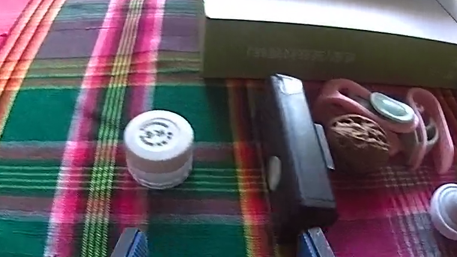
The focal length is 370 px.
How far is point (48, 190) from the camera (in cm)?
14.0
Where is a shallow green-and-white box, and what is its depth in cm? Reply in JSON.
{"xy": [305, 8], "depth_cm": 24.9}
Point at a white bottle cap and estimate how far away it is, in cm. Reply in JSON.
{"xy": [158, 138], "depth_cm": 13.9}
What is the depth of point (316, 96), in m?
0.186
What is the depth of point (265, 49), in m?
0.174
